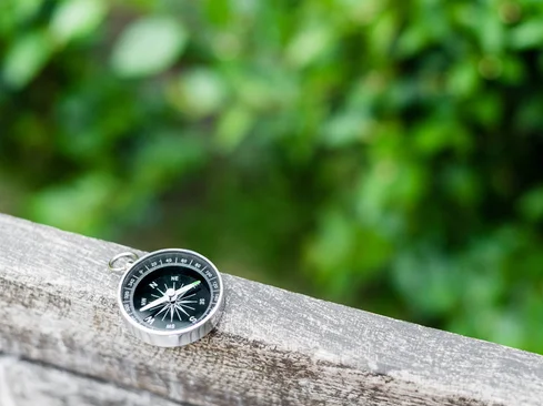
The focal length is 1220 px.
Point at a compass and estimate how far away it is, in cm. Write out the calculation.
Pixel: (170, 296)
Opposite edges: (119, 287), (221, 305)
Size in the image = sqrt((221 - 119)^2 + (305 - 287)^2) = 104 px
Real size: about 4.6 cm
Depth = focal length * real size / size in the image = 1220 * 4.6 / 104 = 54.0 cm
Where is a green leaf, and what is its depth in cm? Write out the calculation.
Pixel: (148, 47)
Opposite edges: (112, 68), (183, 28)
Size in the image = sqrt((183 - 112)^2 + (68 - 28)^2) = 81 px
Real size: about 5.6 cm
Depth = focal length * real size / size in the image = 1220 * 5.6 / 81 = 84.3 cm
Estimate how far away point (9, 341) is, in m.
0.571
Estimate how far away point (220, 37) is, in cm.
84.4
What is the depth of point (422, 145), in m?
0.771
